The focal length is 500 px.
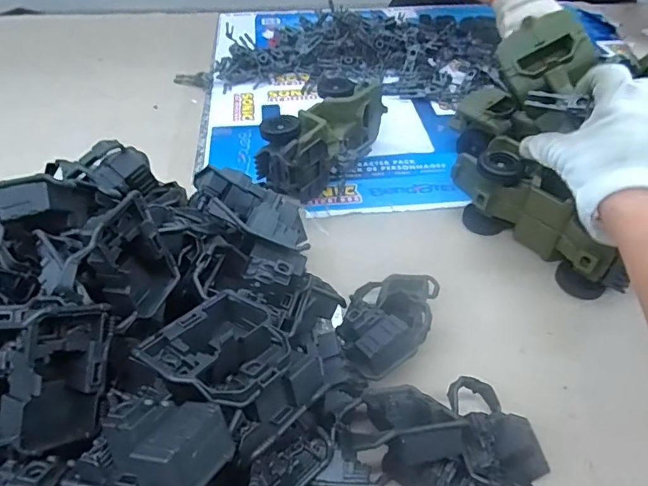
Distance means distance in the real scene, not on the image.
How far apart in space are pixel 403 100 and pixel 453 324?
1.270ft

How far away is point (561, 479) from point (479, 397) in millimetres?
76

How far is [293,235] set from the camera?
1.150 feet

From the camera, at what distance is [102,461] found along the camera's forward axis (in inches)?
8.99

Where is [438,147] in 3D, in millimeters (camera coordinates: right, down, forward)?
(147, -123, 641)

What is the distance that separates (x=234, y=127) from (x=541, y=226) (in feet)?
1.35

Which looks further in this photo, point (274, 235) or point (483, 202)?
point (483, 202)

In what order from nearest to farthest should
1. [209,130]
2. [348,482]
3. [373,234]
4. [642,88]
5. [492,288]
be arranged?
1. [348,482]
2. [642,88]
3. [492,288]
4. [373,234]
5. [209,130]

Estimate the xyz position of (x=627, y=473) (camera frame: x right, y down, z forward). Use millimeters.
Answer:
(207, 157, 341)

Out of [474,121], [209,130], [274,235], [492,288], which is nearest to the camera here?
[274,235]

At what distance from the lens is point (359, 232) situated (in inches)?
20.90

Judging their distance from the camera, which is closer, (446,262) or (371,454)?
(371,454)

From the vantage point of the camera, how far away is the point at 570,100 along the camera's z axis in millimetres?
437

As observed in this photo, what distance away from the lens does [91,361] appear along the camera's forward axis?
257 mm

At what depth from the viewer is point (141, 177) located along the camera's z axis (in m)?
0.43

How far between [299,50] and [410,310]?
1.767ft

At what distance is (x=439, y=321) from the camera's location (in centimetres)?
45.9

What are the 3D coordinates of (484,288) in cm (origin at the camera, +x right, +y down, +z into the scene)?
(15.5, 4.3, 48.0)

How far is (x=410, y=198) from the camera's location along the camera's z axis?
571 millimetres

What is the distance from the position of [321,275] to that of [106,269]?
8.77 inches

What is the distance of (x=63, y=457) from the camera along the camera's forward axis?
244 mm

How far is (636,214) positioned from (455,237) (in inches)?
7.73

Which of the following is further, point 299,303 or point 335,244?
point 335,244
